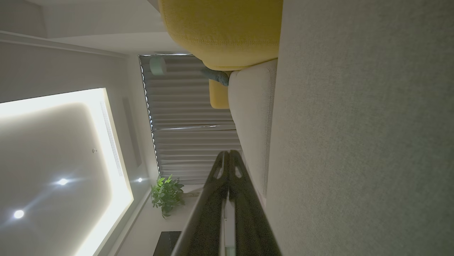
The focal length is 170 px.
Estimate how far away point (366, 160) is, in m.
0.144
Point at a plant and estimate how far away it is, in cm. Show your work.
Pixel: (167, 193)
Edges: (153, 205), (179, 183)
Span in pixels = sqrt((179 - 153)^2 + (205 - 183)^2) = 34 px
True span: about 72.5 cm
Distance from the camera = focal length * true span / span in pixels = 170 * 72.5 / 34 = 362.5 cm
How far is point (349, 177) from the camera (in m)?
0.162
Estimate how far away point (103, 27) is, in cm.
170.2
